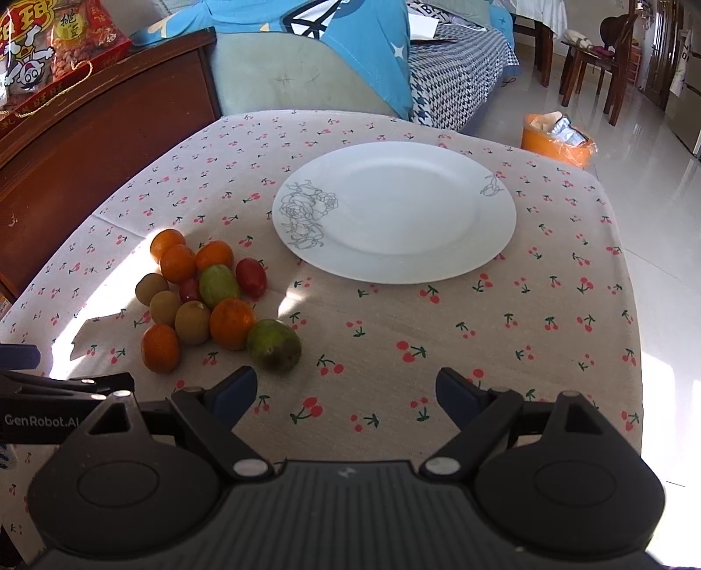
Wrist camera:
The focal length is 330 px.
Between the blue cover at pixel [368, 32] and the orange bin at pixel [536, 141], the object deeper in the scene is the orange bin.
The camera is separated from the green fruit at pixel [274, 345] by 7 inches.
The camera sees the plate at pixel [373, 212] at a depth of 10 inches.
